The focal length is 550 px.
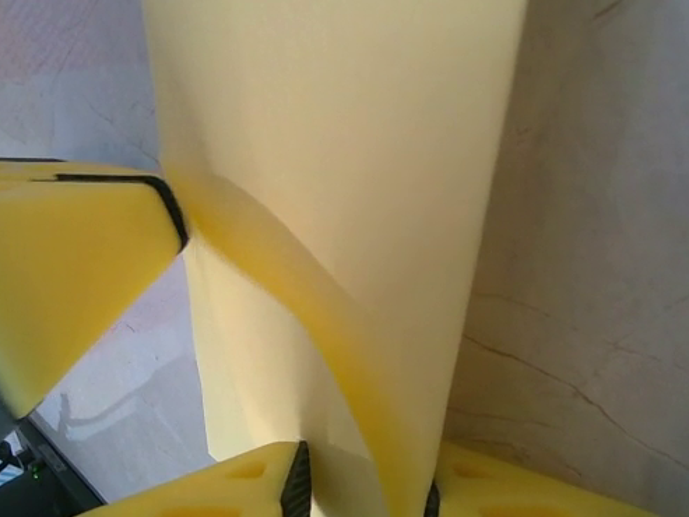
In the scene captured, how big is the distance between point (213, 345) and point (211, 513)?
0.07 metres

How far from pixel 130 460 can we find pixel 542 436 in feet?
0.76

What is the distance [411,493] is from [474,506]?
16 millimetres

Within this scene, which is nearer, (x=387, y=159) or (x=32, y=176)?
(x=387, y=159)

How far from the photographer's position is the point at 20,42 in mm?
174

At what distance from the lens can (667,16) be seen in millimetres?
51

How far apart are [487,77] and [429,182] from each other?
1.5 cm

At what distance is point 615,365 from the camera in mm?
67

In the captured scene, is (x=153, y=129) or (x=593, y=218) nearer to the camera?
(x=593, y=218)

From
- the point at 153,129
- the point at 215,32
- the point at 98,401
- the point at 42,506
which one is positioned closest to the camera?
the point at 215,32

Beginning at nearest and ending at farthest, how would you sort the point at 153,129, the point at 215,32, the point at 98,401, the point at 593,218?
the point at 593,218 < the point at 215,32 < the point at 153,129 < the point at 98,401

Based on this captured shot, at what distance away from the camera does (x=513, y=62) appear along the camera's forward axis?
0.06m

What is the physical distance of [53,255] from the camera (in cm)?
8.7

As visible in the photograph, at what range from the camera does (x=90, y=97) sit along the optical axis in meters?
0.15

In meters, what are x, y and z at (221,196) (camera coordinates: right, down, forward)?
(-0.024, -0.012, 0.109)

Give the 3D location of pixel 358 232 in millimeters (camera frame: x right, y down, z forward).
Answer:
(2, -4, 83)

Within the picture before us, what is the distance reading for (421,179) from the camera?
73mm

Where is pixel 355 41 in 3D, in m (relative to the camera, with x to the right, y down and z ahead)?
(0.002, -0.029, 0.074)

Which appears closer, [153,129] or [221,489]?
[221,489]

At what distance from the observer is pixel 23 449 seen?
0.46 m

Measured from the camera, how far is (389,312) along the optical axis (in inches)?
3.23
